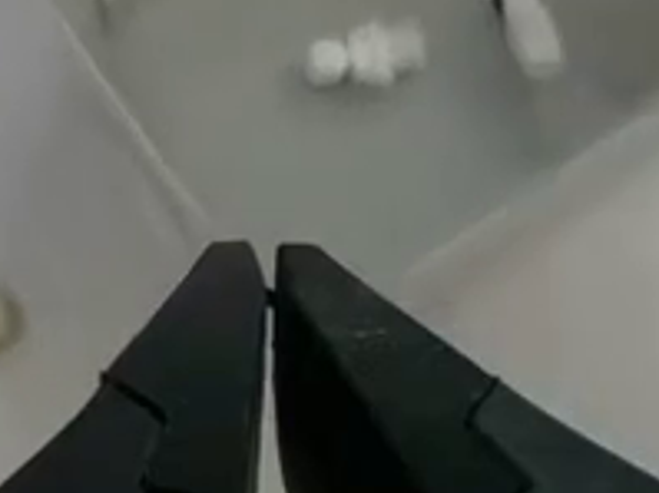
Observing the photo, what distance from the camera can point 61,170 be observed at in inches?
12.27

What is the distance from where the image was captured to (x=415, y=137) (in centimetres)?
31.5

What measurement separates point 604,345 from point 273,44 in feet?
0.414

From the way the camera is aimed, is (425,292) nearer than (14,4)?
Yes

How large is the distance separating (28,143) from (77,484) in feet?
0.877

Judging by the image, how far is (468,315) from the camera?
0.303 m

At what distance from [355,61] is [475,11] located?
0.044 metres

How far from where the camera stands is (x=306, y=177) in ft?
1.019

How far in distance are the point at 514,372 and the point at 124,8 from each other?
15.5 cm

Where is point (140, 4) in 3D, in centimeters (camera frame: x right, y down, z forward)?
(-5.9, -7.5, 32.4)

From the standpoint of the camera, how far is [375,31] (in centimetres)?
31.5

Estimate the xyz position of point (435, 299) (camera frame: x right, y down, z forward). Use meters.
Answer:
(0.028, 0.014, 0.303)

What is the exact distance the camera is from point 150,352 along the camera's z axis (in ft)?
0.263

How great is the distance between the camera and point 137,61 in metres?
0.321

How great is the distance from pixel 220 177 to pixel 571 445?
246 mm

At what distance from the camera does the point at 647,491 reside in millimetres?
67

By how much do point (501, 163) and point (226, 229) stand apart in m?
0.080

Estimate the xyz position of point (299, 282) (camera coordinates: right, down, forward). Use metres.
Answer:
(-0.003, 0.003, 0.096)

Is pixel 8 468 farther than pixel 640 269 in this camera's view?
No

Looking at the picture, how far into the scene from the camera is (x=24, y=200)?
0.308m
